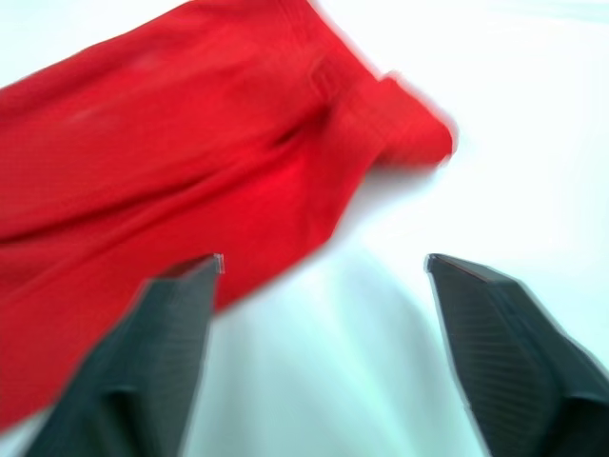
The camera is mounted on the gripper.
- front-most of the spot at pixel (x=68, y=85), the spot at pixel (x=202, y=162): The spot at pixel (x=202, y=162)
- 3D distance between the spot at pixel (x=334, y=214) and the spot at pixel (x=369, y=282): 2.7 cm
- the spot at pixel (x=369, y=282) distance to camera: 13.3 cm
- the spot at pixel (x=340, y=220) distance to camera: 14.0 cm
